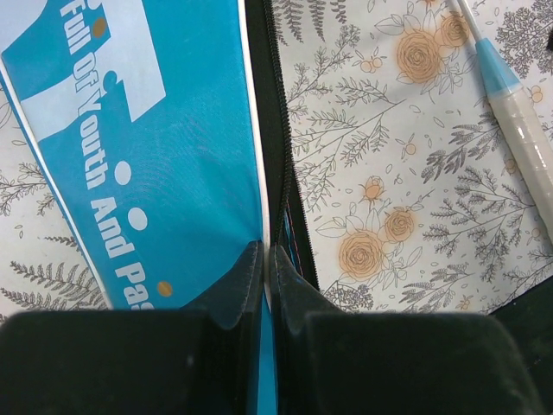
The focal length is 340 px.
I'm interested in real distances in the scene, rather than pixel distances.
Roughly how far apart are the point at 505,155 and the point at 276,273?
29.3 centimetres

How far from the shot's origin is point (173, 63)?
15.6cm

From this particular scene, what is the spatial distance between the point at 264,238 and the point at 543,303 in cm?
32.5

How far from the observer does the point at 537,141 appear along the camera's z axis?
27.8cm

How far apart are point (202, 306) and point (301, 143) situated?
203 mm

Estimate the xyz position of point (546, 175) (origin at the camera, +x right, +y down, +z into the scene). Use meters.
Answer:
(0.235, -0.029, 0.284)

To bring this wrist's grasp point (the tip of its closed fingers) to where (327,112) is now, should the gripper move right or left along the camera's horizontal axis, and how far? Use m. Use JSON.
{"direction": "right", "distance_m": 0.048}

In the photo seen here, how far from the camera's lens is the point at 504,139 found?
298mm

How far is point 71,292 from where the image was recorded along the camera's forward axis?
243 mm

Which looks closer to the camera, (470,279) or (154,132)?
(154,132)

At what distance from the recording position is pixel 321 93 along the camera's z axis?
26.7cm

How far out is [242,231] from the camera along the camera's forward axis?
145mm

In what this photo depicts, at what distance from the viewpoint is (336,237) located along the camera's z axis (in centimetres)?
27.5

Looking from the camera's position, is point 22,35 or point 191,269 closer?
point 191,269

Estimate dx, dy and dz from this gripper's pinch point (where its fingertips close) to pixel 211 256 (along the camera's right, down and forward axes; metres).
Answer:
(-0.025, 0.003, 0.005)

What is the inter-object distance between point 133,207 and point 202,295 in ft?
0.341

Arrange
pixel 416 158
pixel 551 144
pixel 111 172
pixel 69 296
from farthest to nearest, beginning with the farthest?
pixel 551 144, pixel 416 158, pixel 69 296, pixel 111 172

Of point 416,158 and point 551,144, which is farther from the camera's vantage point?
point 551,144

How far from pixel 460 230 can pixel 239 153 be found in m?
0.240

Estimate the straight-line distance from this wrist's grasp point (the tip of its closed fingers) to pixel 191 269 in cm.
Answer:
3.9

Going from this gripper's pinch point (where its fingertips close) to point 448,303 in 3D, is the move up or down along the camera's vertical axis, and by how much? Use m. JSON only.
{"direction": "down", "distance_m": 0.063}

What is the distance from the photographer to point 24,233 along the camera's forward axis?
235 mm

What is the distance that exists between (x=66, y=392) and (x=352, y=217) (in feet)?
0.861

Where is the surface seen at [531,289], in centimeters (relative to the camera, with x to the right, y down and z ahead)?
(24.6, 7.4, 31.4)

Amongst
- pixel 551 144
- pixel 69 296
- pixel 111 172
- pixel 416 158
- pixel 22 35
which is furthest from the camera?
pixel 551 144

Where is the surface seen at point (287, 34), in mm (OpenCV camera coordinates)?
(14, -136, 260)

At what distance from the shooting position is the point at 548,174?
0.930ft
